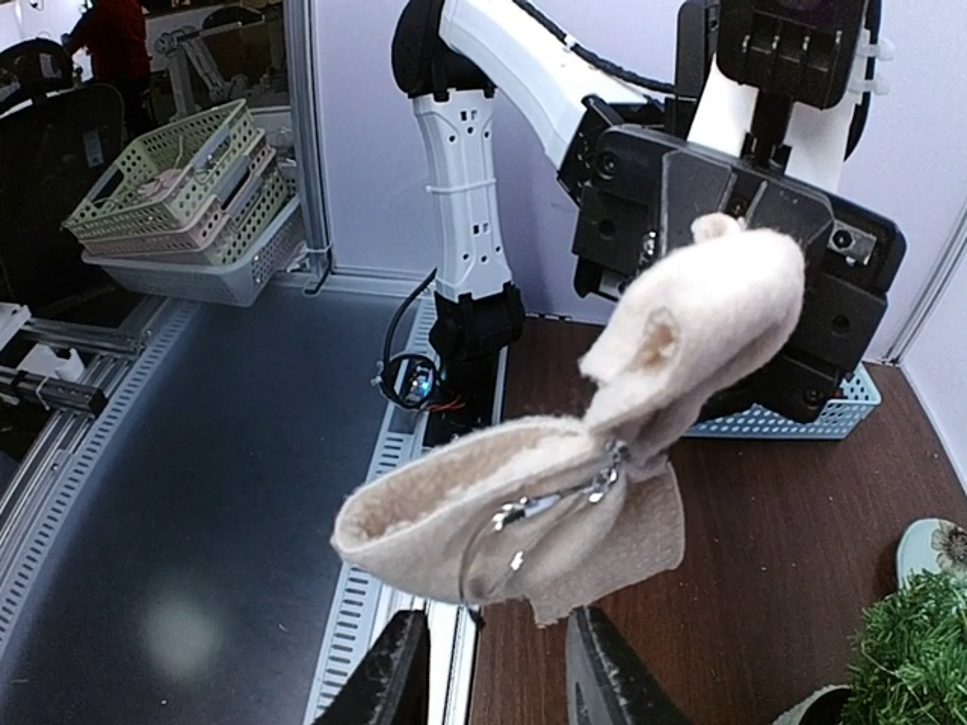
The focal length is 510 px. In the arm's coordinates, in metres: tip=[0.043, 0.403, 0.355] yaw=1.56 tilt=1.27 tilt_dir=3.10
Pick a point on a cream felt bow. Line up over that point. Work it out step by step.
Cream felt bow: at (549, 512)
Where the gripper would land: (499, 633)
Error right in the image ~ 0.005 m
Error up in the image ~ 0.010 m
Image right, in the arm's axes = (cos(yaw), sin(yaw)) = (cos(1.56), sin(1.56)) = (0.011, 1.000)
Image up, in the arm's axes = (-sin(yaw), cos(yaw)) = (-1.000, 0.011)
Move = error right * image right + error up * image up = 0.005 * (0.011, 1.000) + 0.010 * (-1.000, 0.011) = (-0.010, 0.005) m
Target = tip + move = (0.043, 0.403) + (-0.010, 0.005) = (0.033, 0.408) m
Distance to move = sqrt((-0.010)**2 + 0.005**2) = 0.011 m
Lined up before the move (within 0.02 m)? 0.011 < 0.02, so yes
